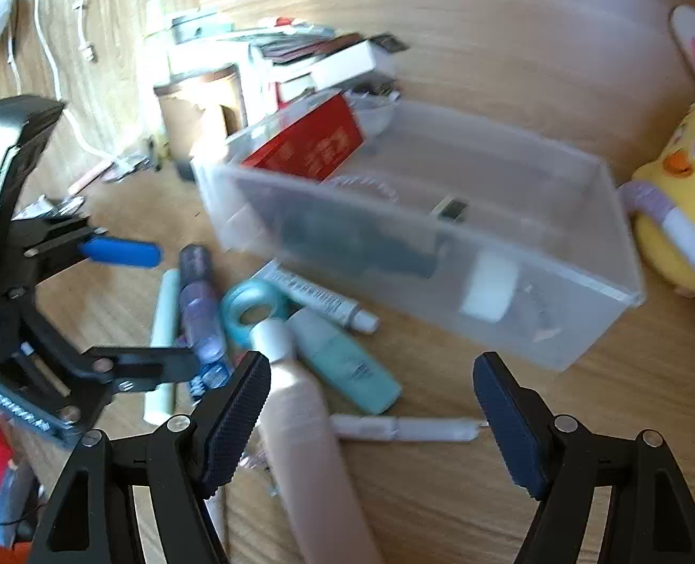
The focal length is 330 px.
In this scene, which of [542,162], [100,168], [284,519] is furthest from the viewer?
[100,168]

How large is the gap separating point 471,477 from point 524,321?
8.2 cm

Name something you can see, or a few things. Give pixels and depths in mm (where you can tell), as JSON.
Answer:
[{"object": "teal bottle", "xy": [347, 360], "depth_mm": 162}, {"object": "pen", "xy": [408, 429], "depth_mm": 139}, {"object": "pink tube", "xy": [318, 458], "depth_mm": 124}, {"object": "clear plastic bin", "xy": [611, 262]}]

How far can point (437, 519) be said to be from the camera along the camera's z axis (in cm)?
11.5

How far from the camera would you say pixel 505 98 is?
0.29 metres

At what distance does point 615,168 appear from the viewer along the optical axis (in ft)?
0.86

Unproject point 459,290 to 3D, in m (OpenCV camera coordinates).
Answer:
(0.056, 0.005, 0.158)

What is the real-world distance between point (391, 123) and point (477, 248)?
0.614 feet

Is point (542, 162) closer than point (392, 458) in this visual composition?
No

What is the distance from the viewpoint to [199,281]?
18.2 cm

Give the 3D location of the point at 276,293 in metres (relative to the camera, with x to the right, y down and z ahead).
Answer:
(-0.042, 0.007, 0.190)

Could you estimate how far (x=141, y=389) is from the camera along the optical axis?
115mm

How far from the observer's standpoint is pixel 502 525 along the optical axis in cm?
10.7

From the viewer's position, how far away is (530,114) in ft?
0.94

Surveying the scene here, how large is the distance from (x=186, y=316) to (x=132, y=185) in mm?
283

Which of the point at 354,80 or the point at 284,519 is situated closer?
the point at 284,519

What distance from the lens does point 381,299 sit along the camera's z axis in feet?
0.65

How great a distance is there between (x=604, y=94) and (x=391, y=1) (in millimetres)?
258
